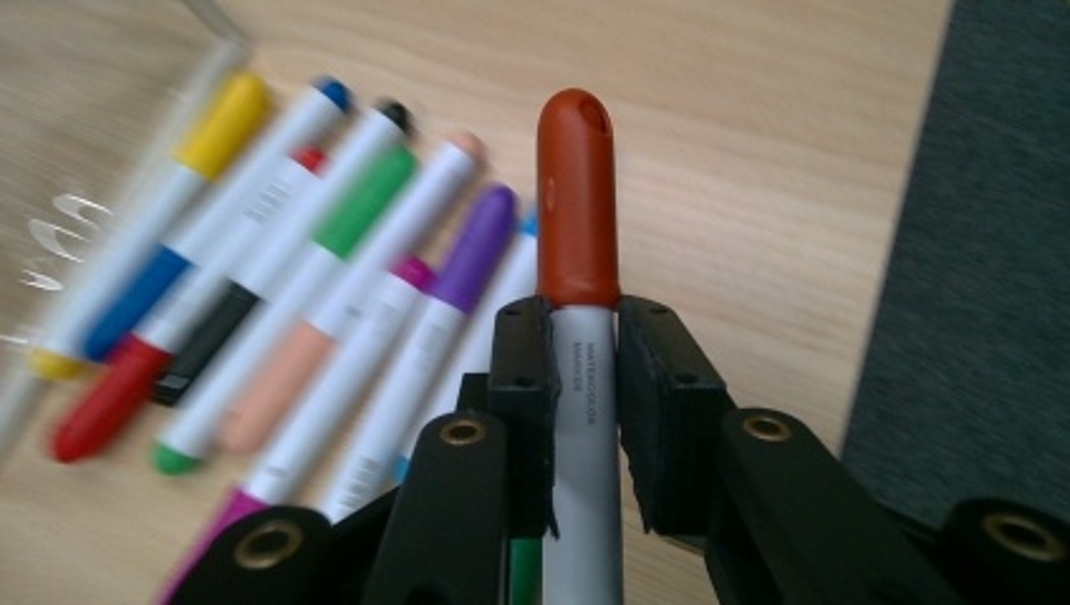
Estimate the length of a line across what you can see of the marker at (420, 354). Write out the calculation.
True span ≈ 1.5 cm
Edge pixels: (400, 344), (440, 365)
Span in the image = √((440 - 400)² + (365 - 344)²) = 45 px
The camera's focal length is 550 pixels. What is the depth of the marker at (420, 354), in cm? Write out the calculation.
Depth = focal length × true span / span in the image = 550 × 1.5 / 45 = 18.3 cm
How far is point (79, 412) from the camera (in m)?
0.181
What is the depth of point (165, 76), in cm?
24.3
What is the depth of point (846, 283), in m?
0.182
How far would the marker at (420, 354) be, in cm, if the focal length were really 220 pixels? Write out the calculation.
Depth = focal length × true span / span in the image = 220 × 1.5 / 45 = 7.3 cm
